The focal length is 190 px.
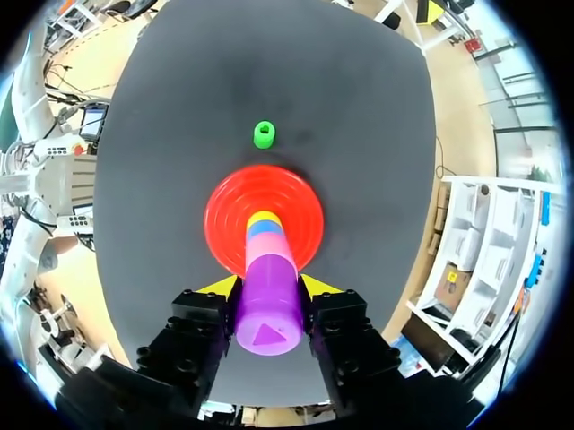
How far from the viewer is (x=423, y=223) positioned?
0.303 metres

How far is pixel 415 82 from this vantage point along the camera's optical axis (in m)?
0.258

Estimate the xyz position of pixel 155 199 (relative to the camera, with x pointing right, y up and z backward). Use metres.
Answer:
(-0.195, 0.016, -0.263)

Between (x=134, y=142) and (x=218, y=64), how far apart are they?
0.643 feet

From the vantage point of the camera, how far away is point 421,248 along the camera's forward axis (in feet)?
3.622

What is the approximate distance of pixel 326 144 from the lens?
269mm

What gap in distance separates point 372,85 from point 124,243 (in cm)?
54.5

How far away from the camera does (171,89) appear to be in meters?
0.236

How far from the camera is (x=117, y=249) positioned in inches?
10.62

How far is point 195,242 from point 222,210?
8.0 cm

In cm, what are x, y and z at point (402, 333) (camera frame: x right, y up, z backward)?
(121.3, -120.0, -121.9)

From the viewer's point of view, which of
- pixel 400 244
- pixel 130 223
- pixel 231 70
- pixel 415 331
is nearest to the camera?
pixel 231 70

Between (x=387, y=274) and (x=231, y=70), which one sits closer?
(x=231, y=70)

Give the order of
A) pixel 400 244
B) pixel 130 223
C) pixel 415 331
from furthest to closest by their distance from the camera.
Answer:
1. pixel 415 331
2. pixel 400 244
3. pixel 130 223

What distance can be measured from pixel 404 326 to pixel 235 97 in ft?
6.830

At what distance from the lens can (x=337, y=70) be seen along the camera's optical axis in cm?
25.0

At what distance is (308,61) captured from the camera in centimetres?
24.5

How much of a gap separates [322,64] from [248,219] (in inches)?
11.30

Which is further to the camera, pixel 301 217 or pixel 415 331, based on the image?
pixel 415 331

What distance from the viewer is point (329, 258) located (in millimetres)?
297

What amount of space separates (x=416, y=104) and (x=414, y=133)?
7.4 cm

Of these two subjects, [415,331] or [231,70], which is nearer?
[231,70]

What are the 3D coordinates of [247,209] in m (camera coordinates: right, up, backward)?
(-0.037, 0.000, -0.251)
